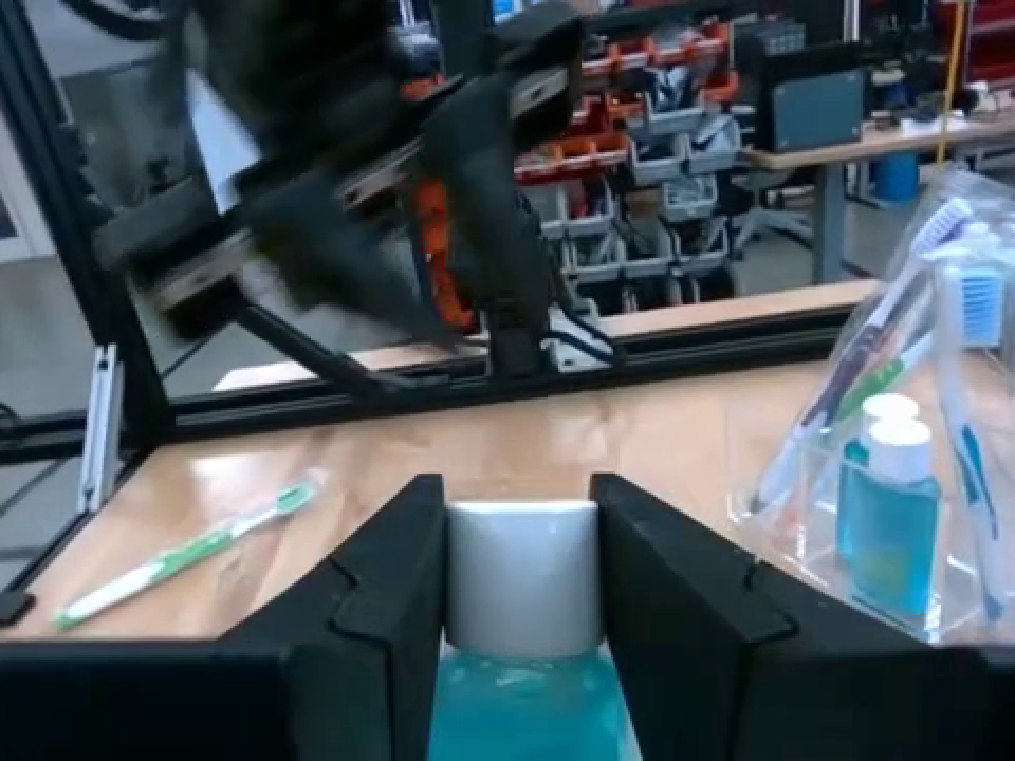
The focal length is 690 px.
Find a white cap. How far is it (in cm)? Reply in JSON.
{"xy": [523, 571], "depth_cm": 9.4}
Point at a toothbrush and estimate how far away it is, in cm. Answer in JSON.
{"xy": [292, 497], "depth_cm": 52.3}
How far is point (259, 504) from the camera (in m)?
0.532
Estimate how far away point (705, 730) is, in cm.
6.7
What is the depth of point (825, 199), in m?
2.347
